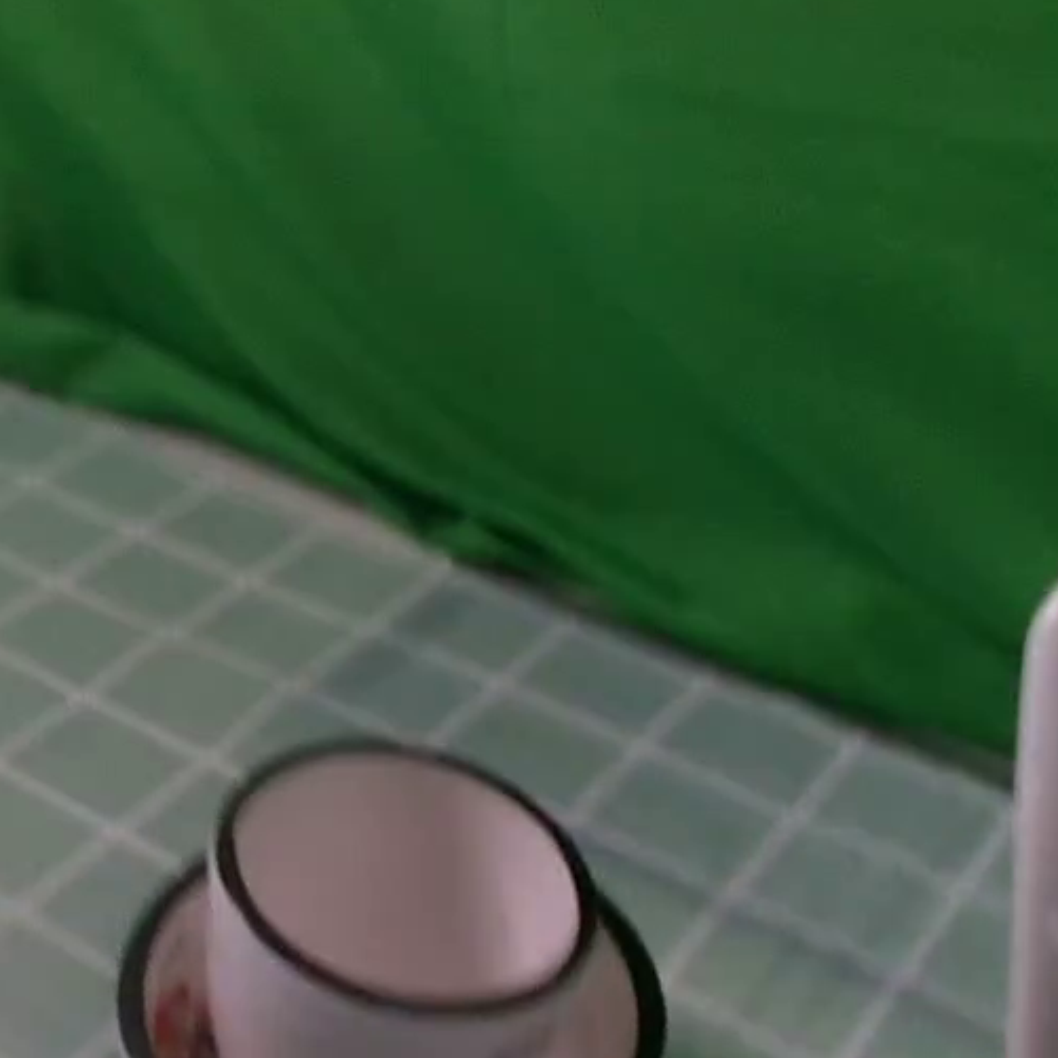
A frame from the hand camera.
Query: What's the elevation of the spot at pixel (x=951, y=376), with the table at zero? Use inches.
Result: 4.0 inches
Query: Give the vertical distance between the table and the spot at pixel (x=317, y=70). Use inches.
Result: 5.1 inches
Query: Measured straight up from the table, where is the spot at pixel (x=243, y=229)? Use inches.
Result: 2.9 inches
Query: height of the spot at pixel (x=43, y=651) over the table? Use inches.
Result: 0.0 inches
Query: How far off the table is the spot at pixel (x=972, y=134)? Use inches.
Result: 6.4 inches
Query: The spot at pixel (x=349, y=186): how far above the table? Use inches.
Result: 3.9 inches
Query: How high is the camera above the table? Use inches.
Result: 13.4 inches
